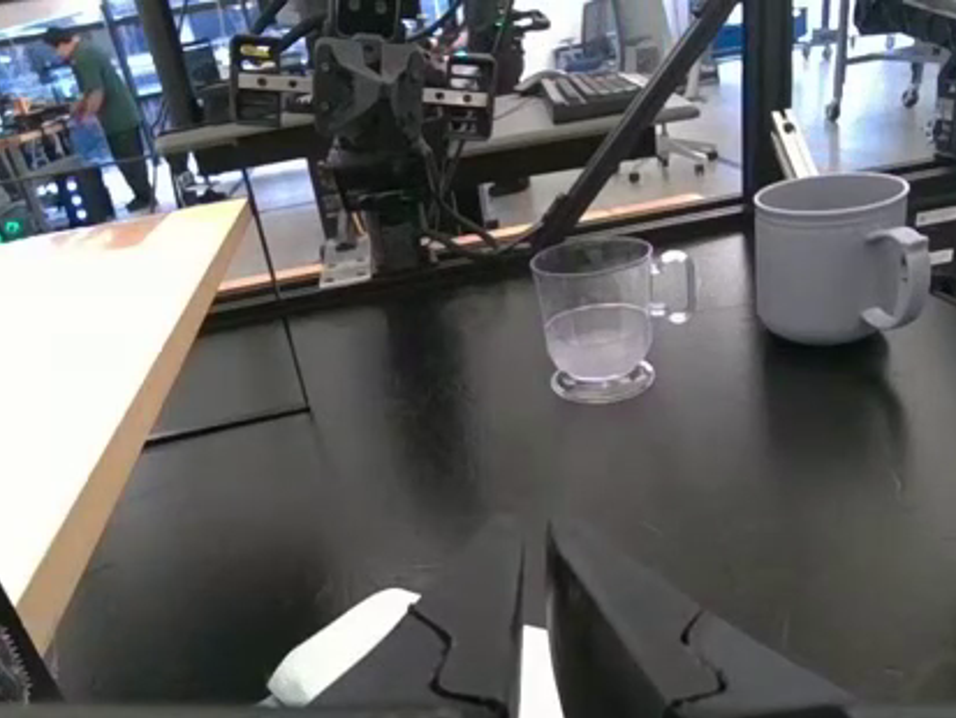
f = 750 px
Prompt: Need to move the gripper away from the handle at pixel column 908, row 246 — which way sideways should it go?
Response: left

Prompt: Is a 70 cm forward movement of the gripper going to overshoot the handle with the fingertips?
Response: yes

